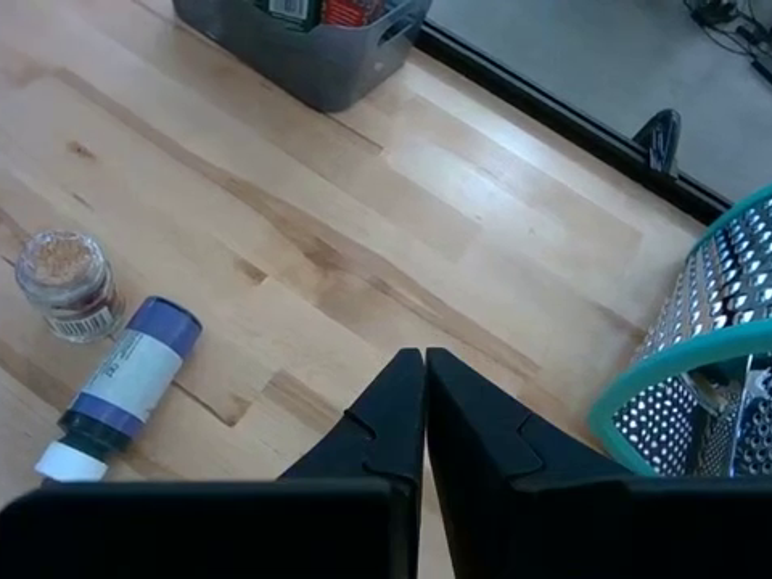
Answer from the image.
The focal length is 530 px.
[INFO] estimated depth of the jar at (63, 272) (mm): 245
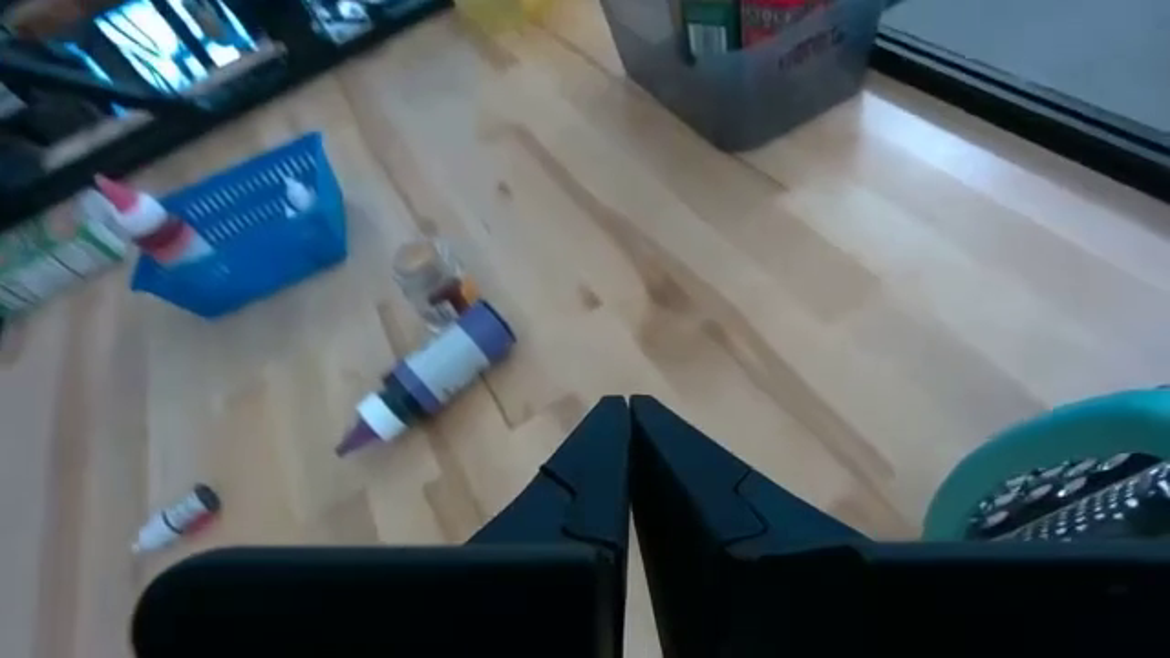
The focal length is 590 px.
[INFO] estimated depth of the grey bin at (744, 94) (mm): 377
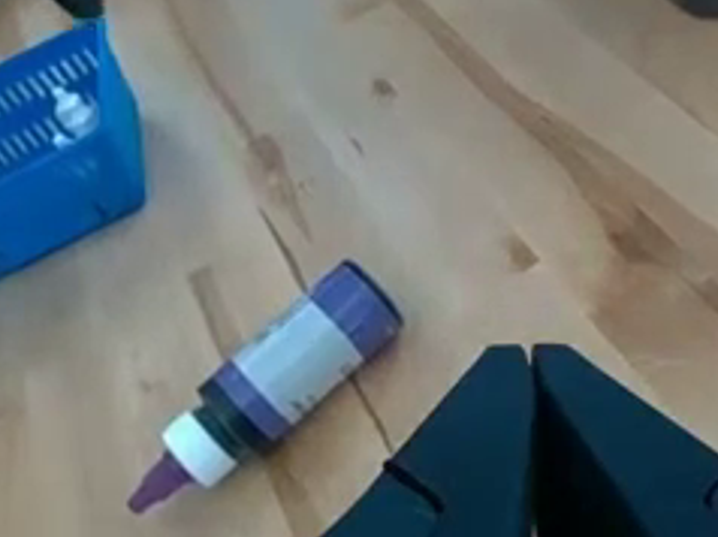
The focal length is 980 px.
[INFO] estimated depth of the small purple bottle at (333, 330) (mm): 361
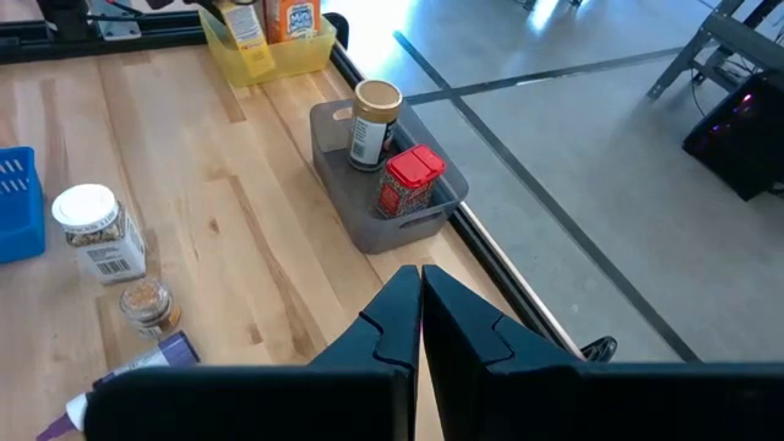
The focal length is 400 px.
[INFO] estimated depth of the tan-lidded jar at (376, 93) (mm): 485
